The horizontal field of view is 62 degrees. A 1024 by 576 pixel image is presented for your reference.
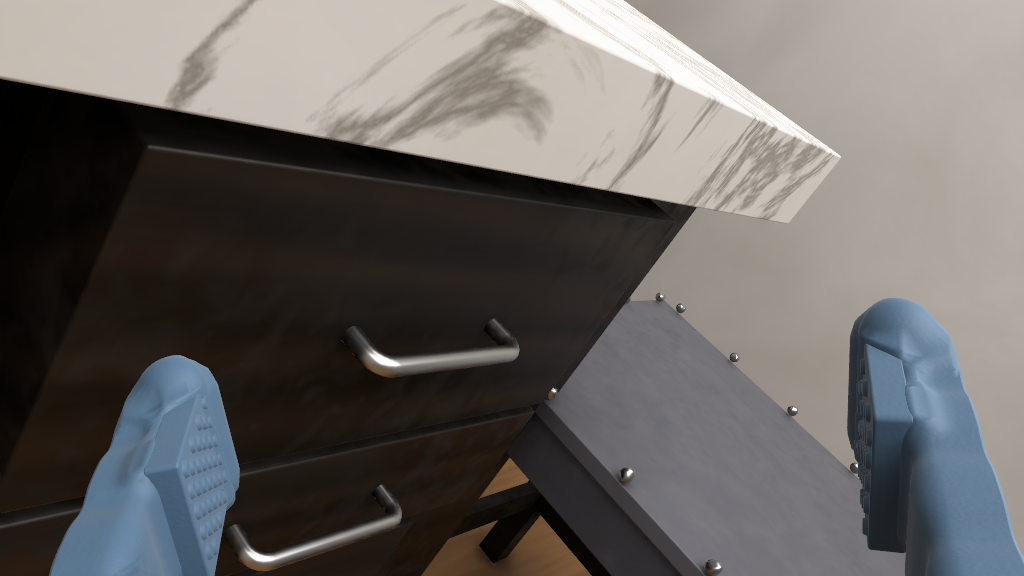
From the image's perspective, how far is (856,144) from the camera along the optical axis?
1.994m

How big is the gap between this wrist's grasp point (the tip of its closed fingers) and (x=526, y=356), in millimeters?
480

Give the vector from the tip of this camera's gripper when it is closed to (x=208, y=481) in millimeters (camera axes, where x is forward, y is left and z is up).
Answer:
(-18, 60, -14)

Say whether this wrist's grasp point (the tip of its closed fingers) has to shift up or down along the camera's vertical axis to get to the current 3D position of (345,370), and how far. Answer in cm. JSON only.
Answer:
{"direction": "down", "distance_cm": 2.6}

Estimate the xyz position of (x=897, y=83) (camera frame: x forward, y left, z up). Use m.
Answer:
(1.942, -0.879, 0.466)

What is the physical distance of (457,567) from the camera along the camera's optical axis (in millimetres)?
1492

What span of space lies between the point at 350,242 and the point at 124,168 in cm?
12.4

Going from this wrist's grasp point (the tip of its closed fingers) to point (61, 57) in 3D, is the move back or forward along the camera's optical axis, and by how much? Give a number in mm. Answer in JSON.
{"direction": "forward", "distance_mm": 77}

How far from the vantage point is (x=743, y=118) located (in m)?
0.598

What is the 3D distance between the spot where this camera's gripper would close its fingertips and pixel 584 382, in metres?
0.842

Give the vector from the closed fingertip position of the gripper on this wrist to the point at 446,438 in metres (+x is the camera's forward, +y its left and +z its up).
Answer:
(0.484, 0.054, -0.094)

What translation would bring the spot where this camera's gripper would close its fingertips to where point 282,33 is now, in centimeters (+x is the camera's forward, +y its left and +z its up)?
(12.3, 8.4, 11.1)

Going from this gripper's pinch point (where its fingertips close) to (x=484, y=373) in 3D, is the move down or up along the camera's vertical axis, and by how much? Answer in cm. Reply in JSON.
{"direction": "down", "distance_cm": 4.0}

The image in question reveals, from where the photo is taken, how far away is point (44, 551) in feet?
1.390

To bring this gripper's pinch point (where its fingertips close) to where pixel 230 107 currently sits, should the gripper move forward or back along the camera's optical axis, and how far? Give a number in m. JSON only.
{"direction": "forward", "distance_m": 0.129}

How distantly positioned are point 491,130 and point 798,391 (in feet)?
6.013

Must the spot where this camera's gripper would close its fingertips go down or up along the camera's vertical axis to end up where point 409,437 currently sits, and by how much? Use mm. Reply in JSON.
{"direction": "down", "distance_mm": 86}

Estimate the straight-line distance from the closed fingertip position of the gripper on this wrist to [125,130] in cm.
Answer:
21.6

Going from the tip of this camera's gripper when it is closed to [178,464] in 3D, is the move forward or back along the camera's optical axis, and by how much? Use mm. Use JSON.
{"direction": "back", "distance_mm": 35}

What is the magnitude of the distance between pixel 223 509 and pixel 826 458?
3.987ft
